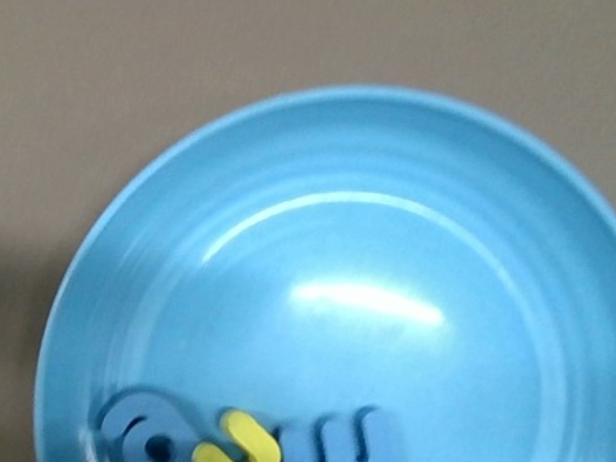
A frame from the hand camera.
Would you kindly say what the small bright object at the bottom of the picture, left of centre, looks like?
It looks like a yellow piece with rounded ends, though only part of it is in view.
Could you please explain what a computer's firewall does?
A firewall monitors network traffic and blocks connections that its rules don't allow.
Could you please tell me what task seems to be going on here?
The robot seems to be picking up or placing small coloured pieces in a round dish.
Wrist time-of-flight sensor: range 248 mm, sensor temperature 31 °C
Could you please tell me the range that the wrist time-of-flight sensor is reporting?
The wrist time-of-flight sensor is reporting a range of 248 mm.
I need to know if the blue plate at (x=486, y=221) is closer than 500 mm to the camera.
yep
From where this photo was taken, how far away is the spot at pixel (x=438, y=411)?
around 216 mm
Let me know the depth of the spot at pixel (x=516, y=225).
around 220 mm
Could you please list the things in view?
A blue dish, blue pieces, a yellow piece, a plain brownish-grey surface
